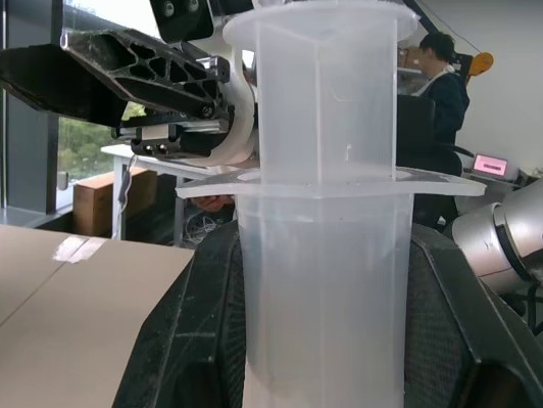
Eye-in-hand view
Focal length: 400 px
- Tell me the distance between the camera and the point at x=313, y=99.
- About 76 mm.
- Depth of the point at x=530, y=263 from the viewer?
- About 259 mm.
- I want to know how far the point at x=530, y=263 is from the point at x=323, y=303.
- About 243 mm.
